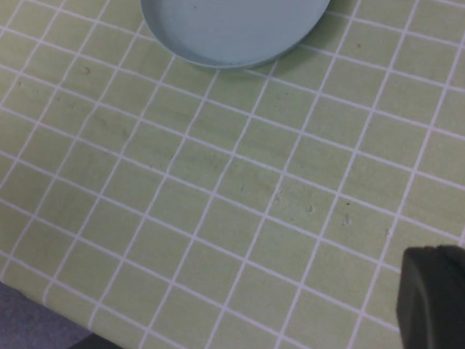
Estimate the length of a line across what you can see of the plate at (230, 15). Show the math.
Physical size: about 16.6 cm
Opposite edges: (144, 17), (319, 17)
Size in pixels = 319 - 144 = 175 px
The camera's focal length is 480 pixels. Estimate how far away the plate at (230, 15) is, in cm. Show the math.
Distance from the camera = focal length * physical size / size in pixels = 480 * 16.6 / 175 = 45.5 cm
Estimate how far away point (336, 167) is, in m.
0.40
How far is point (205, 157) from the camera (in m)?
0.42
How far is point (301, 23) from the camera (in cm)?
44.2
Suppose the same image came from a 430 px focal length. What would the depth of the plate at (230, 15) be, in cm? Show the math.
Distance from the camera = focal length * physical size / size in pixels = 430 * 16.6 / 175 = 40.8 cm
